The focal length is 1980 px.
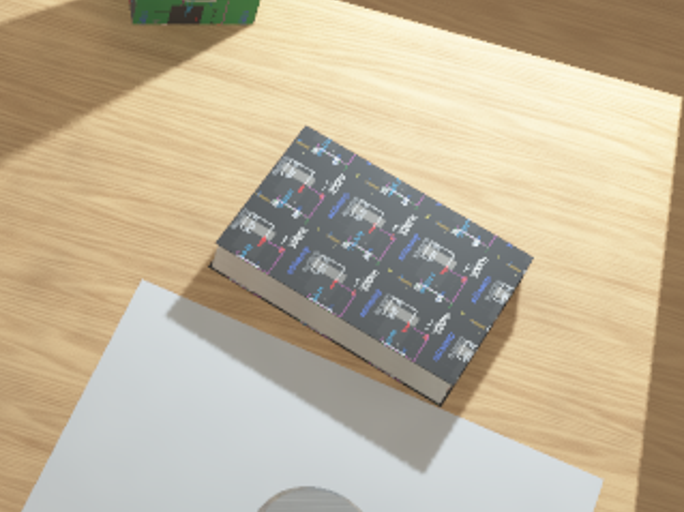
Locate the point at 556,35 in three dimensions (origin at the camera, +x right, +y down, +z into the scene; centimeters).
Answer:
(29.5, -30.5, 277.5)

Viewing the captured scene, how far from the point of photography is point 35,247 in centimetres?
130.1

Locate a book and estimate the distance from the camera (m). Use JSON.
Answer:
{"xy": [372, 264], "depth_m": 1.316}

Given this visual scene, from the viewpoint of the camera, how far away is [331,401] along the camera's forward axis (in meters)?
1.286

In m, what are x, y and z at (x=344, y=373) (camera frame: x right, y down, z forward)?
(0.001, 0.077, 1.300)

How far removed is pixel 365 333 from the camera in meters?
1.286

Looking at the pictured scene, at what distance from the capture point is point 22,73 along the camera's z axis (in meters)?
1.378

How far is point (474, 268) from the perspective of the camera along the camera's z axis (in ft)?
4.373

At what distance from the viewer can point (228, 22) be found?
1441mm

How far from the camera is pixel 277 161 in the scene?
134.6 centimetres

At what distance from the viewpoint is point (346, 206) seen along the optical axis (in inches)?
52.68
